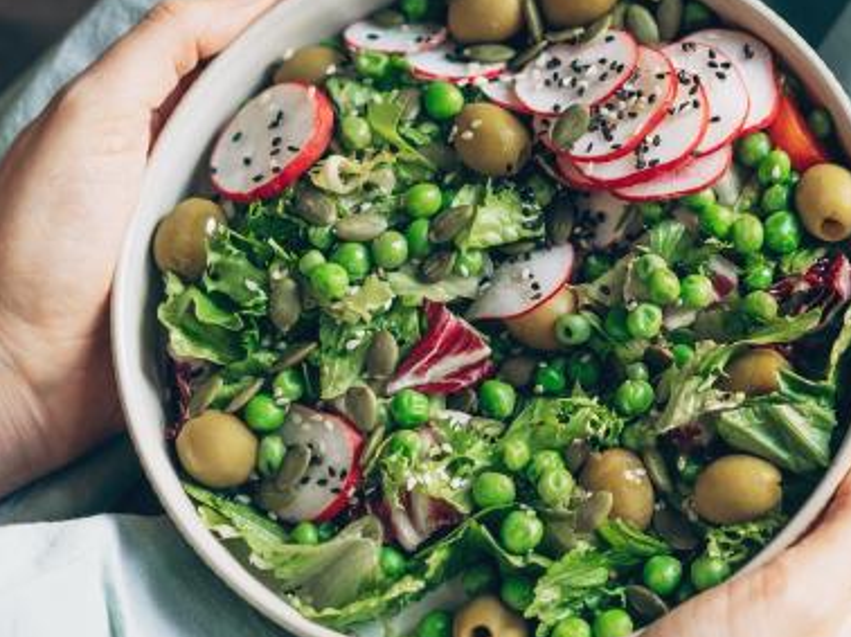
The sliced radish located at (x=658, y=140) lies at a distance from the radish slice with red rim located at (x=577, y=73) of about 0.031 meters.
From where the picture was taken, the white ceramic bowl is about 0.626 meters away.
The spot at pixel (x=50, y=325) and the white ceramic bowl located at (x=327, y=21) are 0.106 meters apart.
A straight line from the spot at pixel (x=118, y=259) to the spot at pixel (x=458, y=102) would be 0.095 meters long.
The distance from the camera to the radish slice with red rim located at (x=577, y=73) comes out to 0.613 meters.
